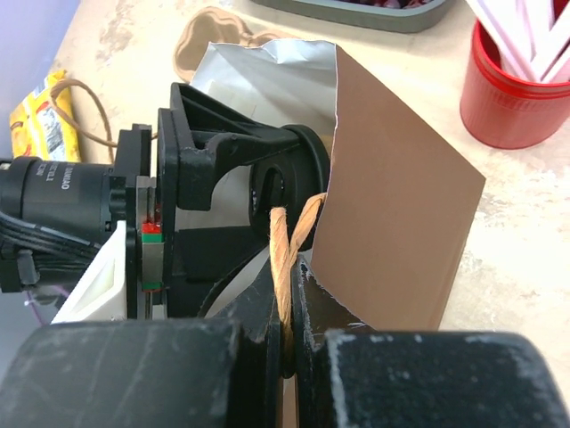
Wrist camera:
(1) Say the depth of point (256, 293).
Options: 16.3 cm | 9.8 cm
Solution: 9.8 cm
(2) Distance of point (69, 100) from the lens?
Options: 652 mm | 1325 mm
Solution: 652 mm
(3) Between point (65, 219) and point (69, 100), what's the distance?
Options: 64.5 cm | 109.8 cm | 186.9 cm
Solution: 64.5 cm
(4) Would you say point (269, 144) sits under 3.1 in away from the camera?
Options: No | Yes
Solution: No
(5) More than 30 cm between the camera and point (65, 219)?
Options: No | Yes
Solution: No
